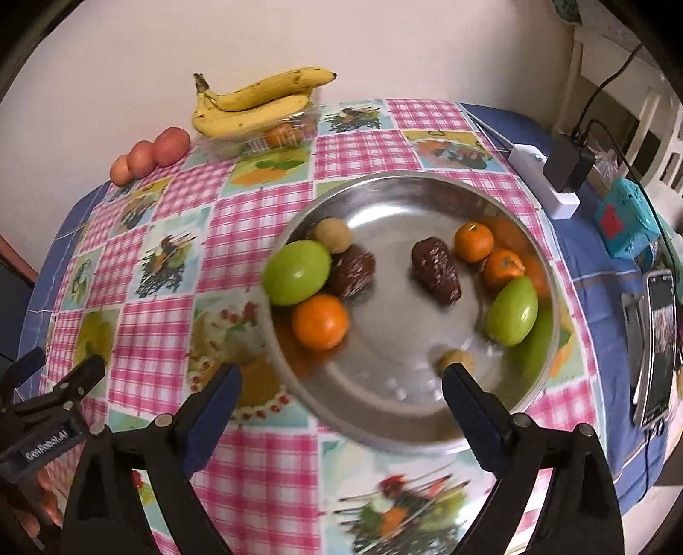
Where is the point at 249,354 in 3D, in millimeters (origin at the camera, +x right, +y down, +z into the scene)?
(-73, 49, 199)

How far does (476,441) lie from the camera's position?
0.07 metres

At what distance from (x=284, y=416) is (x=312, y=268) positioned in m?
0.11

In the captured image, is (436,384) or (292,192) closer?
(436,384)

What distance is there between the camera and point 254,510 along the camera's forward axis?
0.14 metres

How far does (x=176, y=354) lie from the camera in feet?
0.67

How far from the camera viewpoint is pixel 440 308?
198 mm

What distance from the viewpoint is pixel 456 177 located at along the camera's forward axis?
24.8 centimetres

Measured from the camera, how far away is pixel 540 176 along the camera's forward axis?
22.3 centimetres

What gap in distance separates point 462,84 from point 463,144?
7.42 inches

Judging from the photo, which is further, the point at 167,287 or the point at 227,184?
the point at 227,184

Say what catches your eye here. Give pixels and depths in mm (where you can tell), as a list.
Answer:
- clear punnet (273, 135)
- steel bowl (427, 188): 223 mm

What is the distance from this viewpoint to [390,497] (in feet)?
0.44

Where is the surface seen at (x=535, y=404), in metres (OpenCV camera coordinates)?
(0.153, 0.087, 0.149)

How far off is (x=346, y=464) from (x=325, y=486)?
23 mm

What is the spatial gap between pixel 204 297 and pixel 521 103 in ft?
2.10

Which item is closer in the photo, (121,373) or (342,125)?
(121,373)

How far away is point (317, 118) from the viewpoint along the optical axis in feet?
0.97
